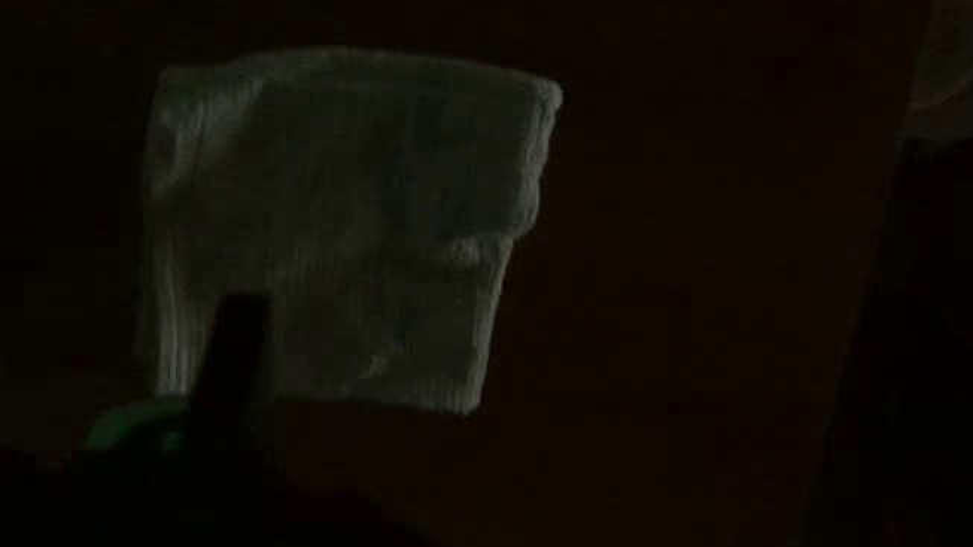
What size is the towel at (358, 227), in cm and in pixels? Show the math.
True size ≈ 18.5 cm
Edges: (144, 215), (517, 237)
Size in the image = √((517 - 144)² + (237 - 215)²) = 374 px
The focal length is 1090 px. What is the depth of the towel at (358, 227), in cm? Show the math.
Depth = focal length · true size / size in the image = 1090 · 18.5 / 374 = 53.9 cm
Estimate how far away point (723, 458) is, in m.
0.656
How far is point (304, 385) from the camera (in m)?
0.569
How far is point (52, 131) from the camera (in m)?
0.555
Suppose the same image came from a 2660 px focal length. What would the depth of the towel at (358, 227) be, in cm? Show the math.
Depth = focal length · true size / size in the image = 2660 · 18.5 / 374 = 131.6 cm
